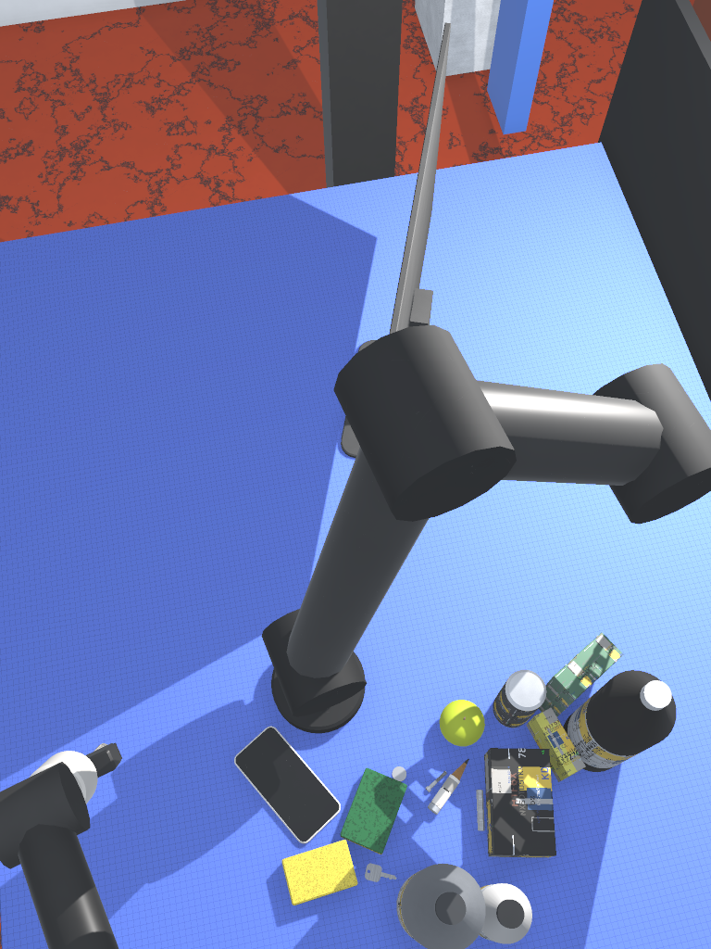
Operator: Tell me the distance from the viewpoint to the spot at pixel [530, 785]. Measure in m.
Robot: ~1.21 metres.
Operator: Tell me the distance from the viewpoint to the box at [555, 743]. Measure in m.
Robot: ~1.22 metres.
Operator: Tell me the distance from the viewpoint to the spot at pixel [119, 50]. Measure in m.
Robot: ~3.00 metres.
